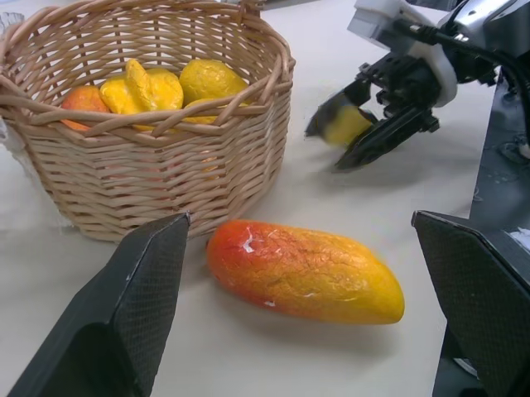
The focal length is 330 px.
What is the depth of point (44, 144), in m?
0.178
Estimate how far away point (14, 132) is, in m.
0.179
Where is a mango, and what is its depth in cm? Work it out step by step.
Position in the image: (290, 270)
Endpoints: (207, 258), (400, 288)
Span in pixels = sqrt((400 - 207)^2 + (288 - 258)^2) = 195 px
Real span ≈ 11.1 cm
Distance from the camera = focal length * real span / span in pixels = 330 * 11.1 / 195 = 18.8 cm
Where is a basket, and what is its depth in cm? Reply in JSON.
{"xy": [114, 177], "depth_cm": 18.5}
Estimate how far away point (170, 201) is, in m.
0.201
